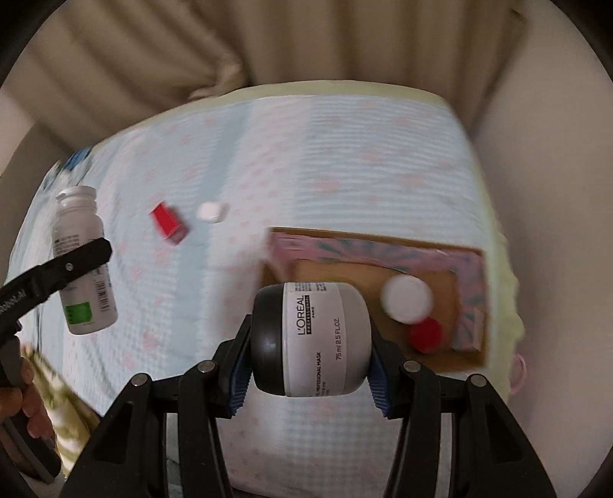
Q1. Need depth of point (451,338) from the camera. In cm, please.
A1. 32.1 cm or so.

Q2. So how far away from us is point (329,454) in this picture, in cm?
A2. 28.4 cm.

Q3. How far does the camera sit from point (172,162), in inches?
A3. About 20.9 in.

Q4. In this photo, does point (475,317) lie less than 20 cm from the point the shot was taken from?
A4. No.

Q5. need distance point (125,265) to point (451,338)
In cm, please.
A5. I'd say 71.0 cm.

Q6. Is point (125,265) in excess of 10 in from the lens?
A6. Yes.

